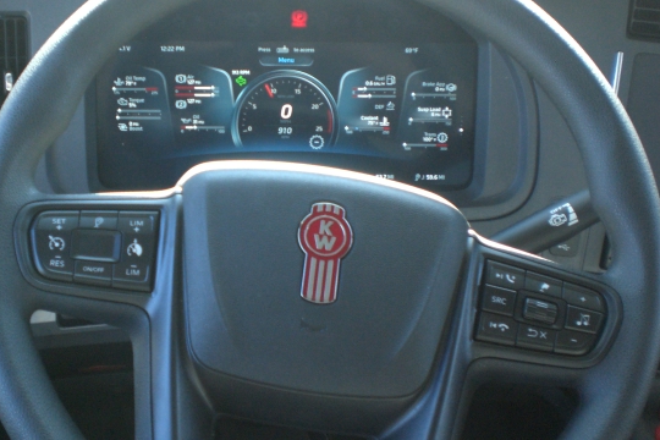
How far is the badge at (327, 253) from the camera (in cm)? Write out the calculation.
Endpoints: (324, 201), (324, 304)
Actual span ~ 6.9 cm
Span in pixels = 304 - 201 = 103 px
Focal length ~ 860 px
Distance = focal length * actual span / span in pixels = 860 * 6.9 / 103 = 57.6 cm
